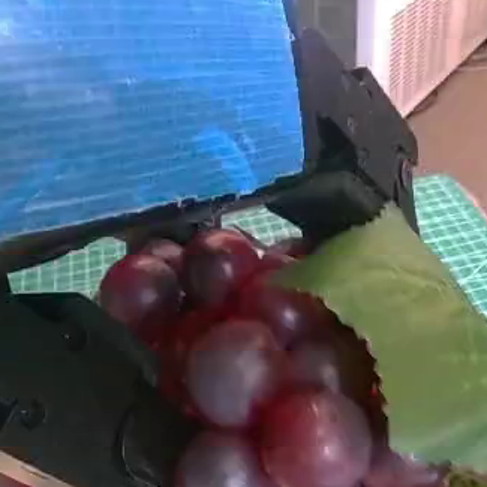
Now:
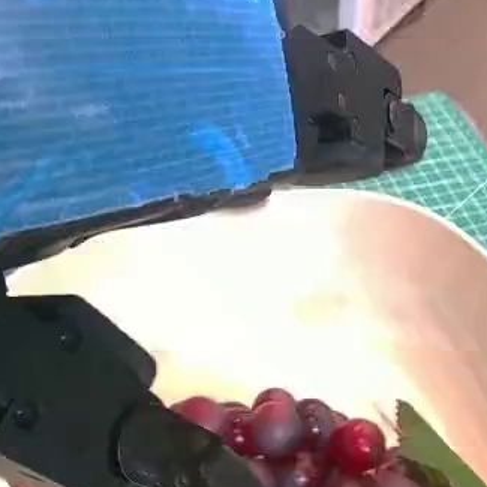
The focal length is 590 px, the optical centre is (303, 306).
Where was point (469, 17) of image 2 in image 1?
[481, 103]
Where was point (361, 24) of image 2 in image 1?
hidden
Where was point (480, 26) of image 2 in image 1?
out of view
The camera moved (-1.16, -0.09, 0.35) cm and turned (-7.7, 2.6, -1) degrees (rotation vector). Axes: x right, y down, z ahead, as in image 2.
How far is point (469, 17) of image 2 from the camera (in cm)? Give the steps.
In image 1: (481, 103)
Lens distortion: small
With the camera's turn undone = (481, 103) rotated by (7.7, -2.6, 1) degrees = (466, 16)
Disparity in x = 466 - 469 = -3 px, too small to triangulate
Estimated depth ≈ 216.9 cm
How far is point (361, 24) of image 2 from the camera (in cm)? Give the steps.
In image 1: hidden, so can't triangulate
Estimated depth ≈ 177.1 cm
